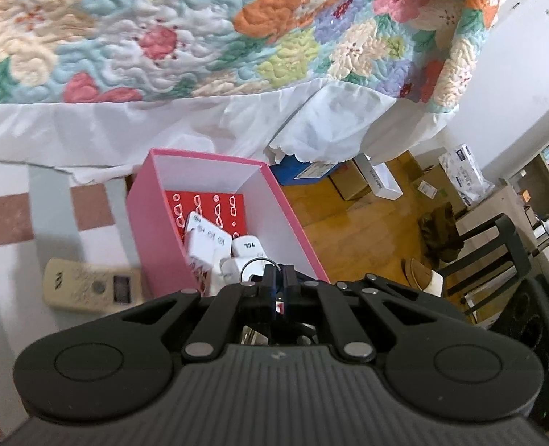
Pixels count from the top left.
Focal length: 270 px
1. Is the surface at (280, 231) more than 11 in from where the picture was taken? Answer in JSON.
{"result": true}
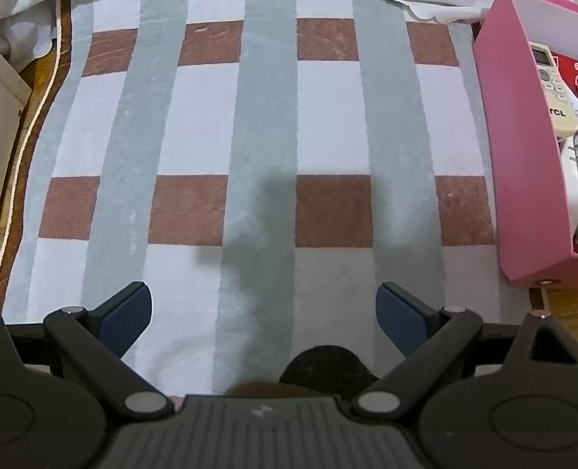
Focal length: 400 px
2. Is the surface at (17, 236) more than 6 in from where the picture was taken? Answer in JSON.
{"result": true}
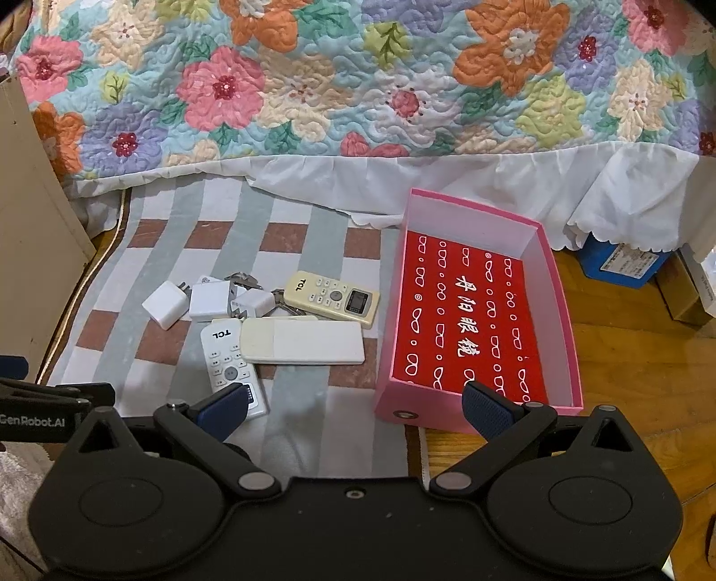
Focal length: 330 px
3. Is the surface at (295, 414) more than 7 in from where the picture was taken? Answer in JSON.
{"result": true}
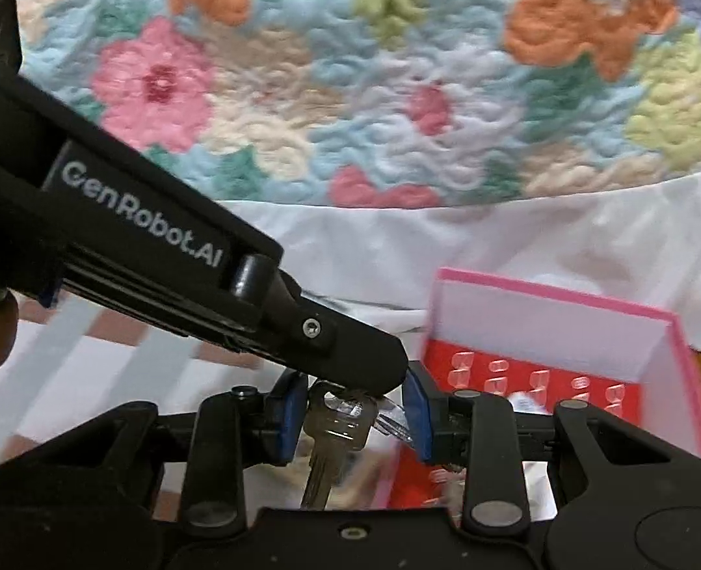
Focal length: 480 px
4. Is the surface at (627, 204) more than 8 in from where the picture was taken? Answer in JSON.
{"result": true}
